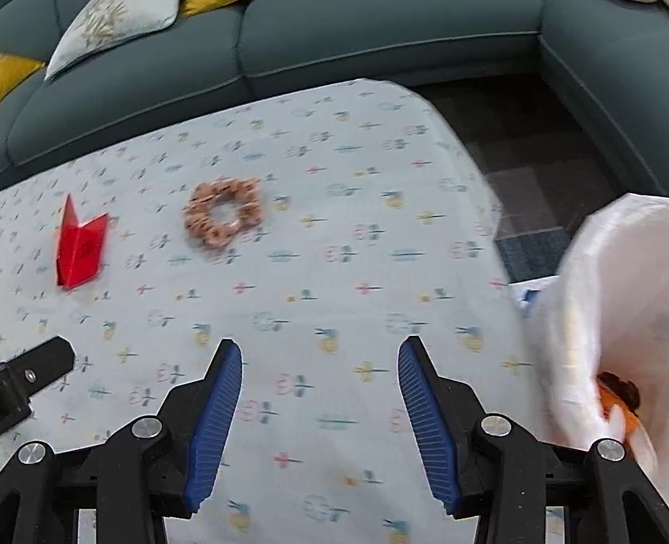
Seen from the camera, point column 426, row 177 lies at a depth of 13.5in.
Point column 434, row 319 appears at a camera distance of 10.7in.
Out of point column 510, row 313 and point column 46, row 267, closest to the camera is point column 510, row 313.
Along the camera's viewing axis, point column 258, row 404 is 10.2in out.
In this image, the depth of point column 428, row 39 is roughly 29.2in.
